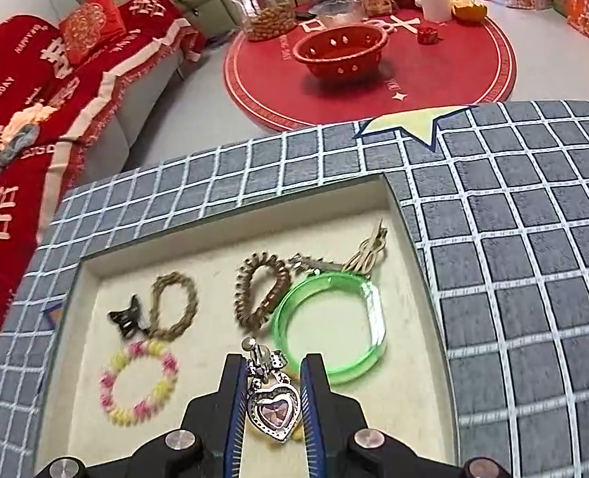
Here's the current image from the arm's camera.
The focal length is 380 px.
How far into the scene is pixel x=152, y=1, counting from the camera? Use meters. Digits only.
1.67
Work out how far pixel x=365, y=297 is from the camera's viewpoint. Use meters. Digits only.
0.25
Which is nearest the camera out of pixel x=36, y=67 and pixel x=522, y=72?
pixel x=522, y=72
